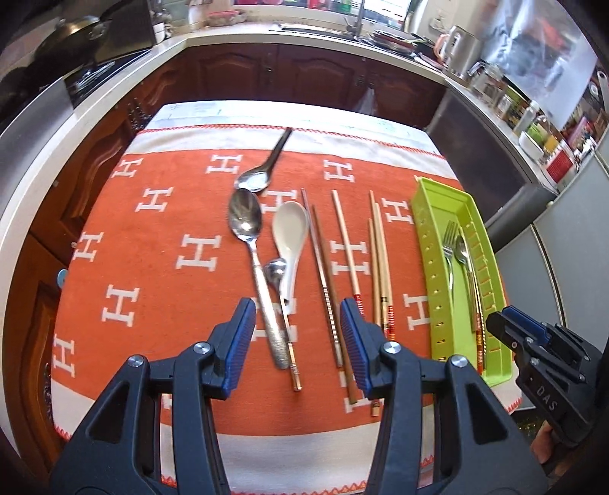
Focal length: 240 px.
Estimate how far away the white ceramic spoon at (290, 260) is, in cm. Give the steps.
Actual size ~ 12.1 cm
Edge pixels: (290, 201), (290, 313)
Apparent size = 313 - 201 = 112 px
Depth = focal length * actual size / apparent size = 240 * 12.1 / 112 = 25.9 cm
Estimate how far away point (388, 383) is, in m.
0.064
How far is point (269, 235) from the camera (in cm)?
27.0
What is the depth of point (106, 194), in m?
0.265
